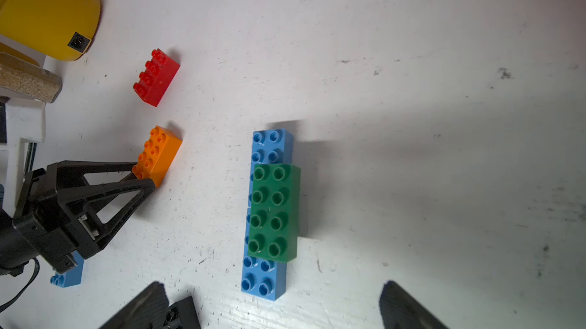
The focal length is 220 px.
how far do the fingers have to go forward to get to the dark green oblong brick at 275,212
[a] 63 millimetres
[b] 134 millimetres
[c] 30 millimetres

[a]

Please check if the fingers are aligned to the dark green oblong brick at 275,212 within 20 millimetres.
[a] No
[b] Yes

[b]

